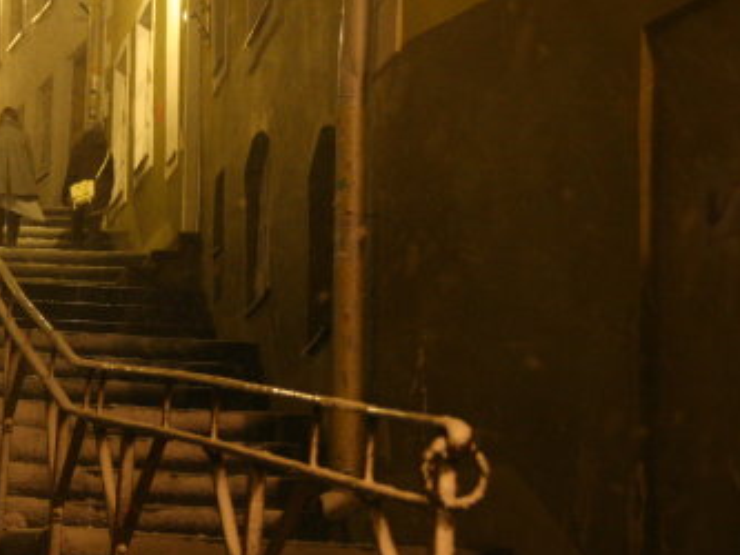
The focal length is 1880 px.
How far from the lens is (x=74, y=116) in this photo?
2636 cm

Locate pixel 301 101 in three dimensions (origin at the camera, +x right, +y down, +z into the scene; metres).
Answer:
(-0.44, -1.12, 11.90)

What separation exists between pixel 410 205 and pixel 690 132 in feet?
7.13

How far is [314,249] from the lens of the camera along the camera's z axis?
37.9 feet

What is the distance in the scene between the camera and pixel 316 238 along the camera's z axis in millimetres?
11528

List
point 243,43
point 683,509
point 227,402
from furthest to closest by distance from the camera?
point 243,43 → point 227,402 → point 683,509

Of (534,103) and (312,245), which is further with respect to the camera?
(312,245)

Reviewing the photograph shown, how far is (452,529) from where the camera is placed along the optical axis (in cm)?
383

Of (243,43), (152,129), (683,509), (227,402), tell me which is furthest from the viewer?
(152,129)

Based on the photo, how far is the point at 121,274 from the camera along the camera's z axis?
52.2 feet

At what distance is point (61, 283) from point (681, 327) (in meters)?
8.29

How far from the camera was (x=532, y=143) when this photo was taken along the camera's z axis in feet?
27.2

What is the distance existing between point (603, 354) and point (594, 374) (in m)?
0.10

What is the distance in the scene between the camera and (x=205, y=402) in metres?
11.6

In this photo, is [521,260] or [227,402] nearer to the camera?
[521,260]

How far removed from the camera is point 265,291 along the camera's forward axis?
41.6ft

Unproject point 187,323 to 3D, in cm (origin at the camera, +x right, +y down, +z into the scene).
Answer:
(-140, 35, 1446)

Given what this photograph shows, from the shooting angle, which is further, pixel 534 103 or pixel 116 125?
pixel 116 125

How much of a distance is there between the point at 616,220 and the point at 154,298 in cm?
770

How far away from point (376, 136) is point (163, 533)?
8.49 ft

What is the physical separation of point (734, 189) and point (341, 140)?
3141 mm

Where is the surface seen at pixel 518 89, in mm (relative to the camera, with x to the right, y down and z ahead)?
(664, -838, 8436)

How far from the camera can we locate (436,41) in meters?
9.15
